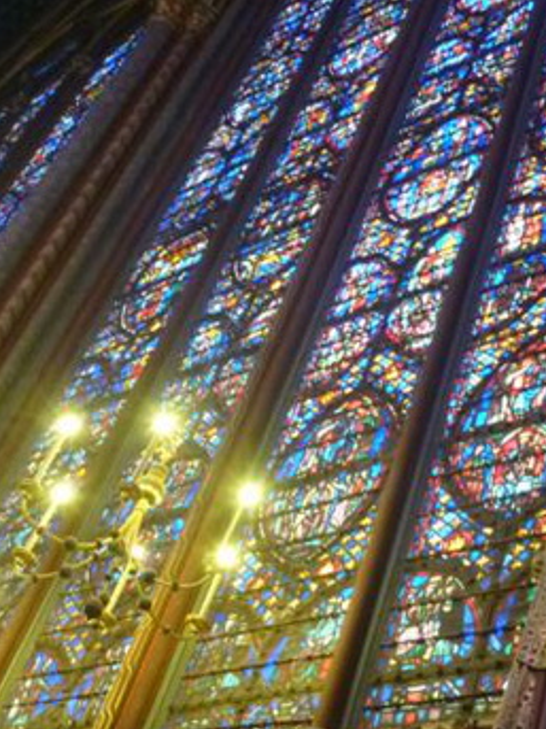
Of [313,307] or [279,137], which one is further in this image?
[279,137]

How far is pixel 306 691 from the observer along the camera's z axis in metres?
6.55

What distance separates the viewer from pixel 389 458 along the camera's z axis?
765cm

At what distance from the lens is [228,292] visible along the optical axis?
10.2 metres

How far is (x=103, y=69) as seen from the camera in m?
15.9

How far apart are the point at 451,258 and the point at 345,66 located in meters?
3.64

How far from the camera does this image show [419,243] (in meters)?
9.28

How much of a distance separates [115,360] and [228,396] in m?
1.53

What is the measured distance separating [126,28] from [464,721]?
12.4 m

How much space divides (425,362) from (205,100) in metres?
5.59

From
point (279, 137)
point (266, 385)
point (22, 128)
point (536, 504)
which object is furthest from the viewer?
point (22, 128)

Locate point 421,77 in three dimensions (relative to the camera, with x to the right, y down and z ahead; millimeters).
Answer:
(1109, -2139, 11117)

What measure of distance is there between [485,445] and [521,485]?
1.51ft

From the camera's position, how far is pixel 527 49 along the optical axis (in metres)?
10.4

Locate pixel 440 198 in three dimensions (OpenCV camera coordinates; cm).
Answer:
(109, -107, 960)

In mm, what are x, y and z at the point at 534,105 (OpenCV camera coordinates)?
(1727, -1708, 9848)

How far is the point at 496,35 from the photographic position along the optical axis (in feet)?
36.0

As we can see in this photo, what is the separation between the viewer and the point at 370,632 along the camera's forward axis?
664 centimetres

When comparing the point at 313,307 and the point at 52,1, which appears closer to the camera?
the point at 313,307

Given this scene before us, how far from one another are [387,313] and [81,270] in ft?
10.9

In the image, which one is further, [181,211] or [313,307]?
[181,211]

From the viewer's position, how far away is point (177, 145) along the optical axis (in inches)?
491

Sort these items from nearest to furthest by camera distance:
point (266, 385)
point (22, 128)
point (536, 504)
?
point (536, 504) < point (266, 385) < point (22, 128)
